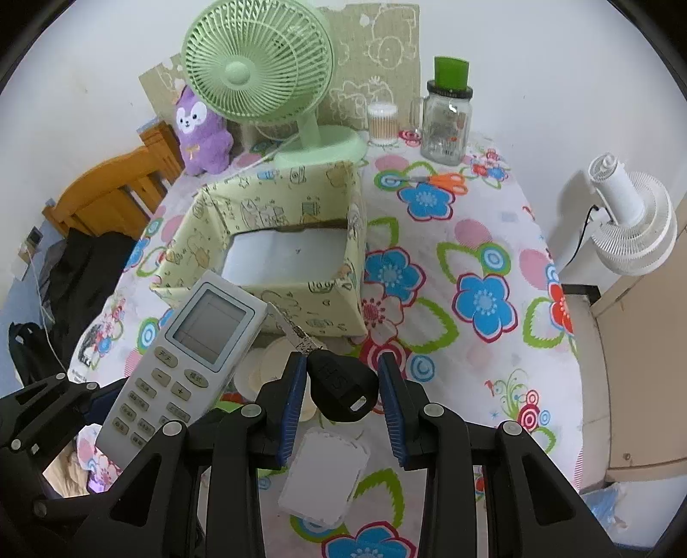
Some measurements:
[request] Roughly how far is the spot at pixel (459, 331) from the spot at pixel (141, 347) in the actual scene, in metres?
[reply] 0.415 metres.
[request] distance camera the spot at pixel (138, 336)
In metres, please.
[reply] 0.305 metres.
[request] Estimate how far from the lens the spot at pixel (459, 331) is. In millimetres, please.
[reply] 255 millimetres.
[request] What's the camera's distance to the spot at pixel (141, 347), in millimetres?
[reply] 295 millimetres.
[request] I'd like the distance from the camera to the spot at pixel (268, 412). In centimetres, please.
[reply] 7.9 centimetres.
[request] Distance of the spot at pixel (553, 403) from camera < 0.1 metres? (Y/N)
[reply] N.
